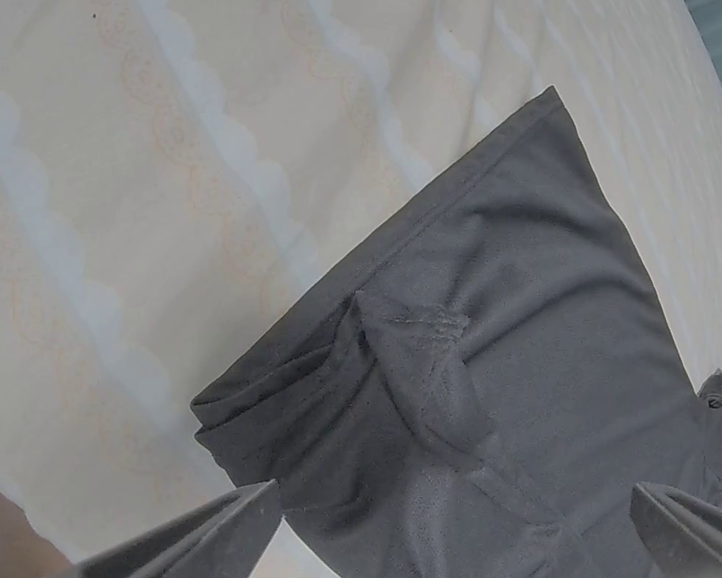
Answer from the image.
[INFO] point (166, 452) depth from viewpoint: 13.1 cm
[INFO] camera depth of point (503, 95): 22.8 cm
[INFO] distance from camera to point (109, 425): 12.5 cm
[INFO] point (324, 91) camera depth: 17.2 cm
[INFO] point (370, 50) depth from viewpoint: 18.3 cm
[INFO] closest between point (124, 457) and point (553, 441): point (124, 457)
